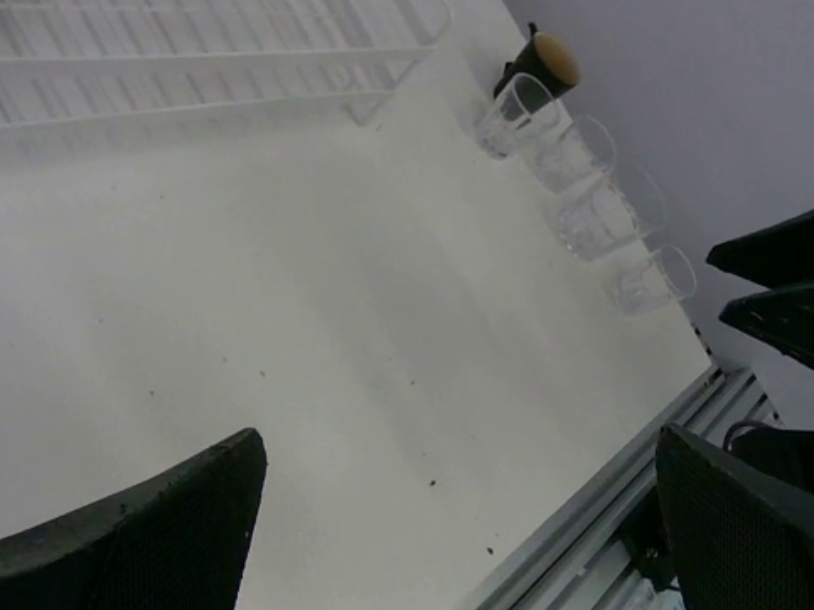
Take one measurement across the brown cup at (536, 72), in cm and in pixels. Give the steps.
True span: about 6.5 cm
Edges: (514, 60), (567, 91)
Span in pixels = sqrt((567 - 514)^2 + (91 - 60)^2) = 61 px
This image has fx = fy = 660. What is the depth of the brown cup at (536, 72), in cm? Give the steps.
Distance from the camera = focal length * true span / span in pixels = 660 * 6.5 / 61 = 70.3 cm
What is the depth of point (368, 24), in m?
0.656
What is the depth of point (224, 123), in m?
0.500
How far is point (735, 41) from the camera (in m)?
0.758
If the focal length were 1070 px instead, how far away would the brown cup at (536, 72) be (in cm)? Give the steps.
Distance from the camera = focal length * true span / span in pixels = 1070 * 6.5 / 61 = 114.0 cm
